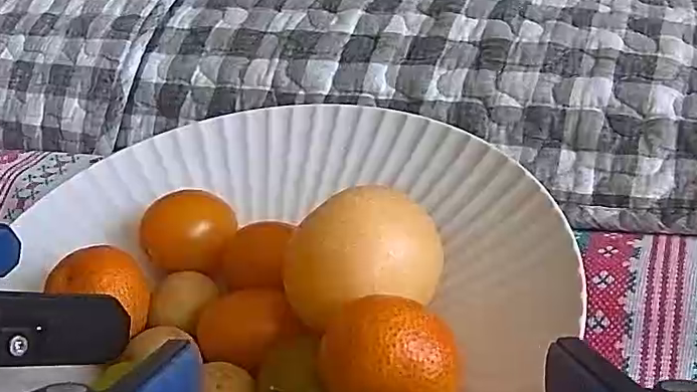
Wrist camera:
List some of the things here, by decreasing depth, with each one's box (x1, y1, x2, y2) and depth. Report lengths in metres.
small beige round fruit: [149, 271, 220, 334], 0.242 m
large yellow-orange fruit: [284, 186, 444, 330], 0.214 m

